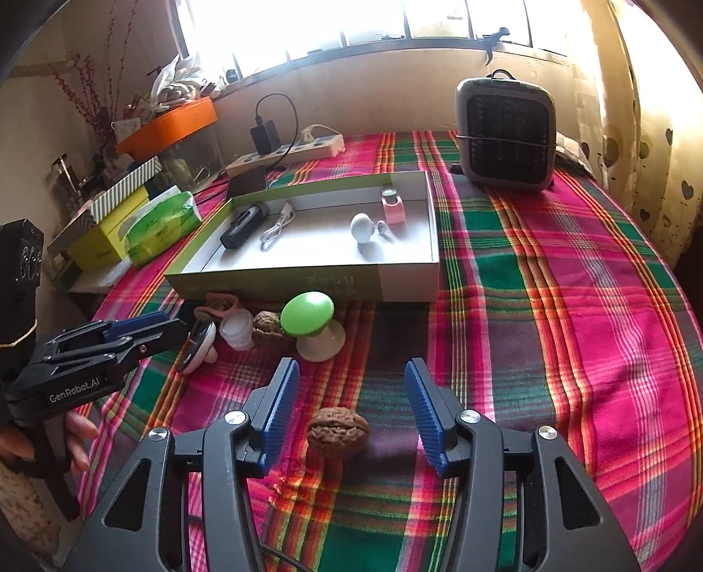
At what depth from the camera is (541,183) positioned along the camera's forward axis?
0.783 ft

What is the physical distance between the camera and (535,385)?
0.402ft

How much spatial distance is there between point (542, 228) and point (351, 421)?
24.4 cm

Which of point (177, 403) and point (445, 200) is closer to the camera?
point (177, 403)

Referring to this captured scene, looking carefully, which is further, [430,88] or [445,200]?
[430,88]

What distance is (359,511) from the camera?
9.8cm

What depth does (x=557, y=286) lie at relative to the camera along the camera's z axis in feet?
0.540

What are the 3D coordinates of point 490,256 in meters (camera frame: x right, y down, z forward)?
(0.113, -0.025, 0.200)

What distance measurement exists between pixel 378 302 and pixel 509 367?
0.098 m

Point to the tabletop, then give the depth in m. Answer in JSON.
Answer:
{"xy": [551, 309], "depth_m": 0.153}

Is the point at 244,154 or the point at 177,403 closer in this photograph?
the point at 177,403

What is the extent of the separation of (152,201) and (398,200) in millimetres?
354

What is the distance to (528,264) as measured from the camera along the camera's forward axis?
0.612 feet

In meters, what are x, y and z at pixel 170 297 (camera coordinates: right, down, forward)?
(-0.200, 0.011, 0.253)

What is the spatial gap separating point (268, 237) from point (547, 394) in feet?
0.916

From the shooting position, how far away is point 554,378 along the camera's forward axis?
12.1 cm

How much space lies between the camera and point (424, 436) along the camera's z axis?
3.18 inches

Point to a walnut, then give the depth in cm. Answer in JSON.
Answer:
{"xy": [337, 435], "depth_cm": 11.0}

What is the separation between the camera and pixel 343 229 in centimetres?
26.4
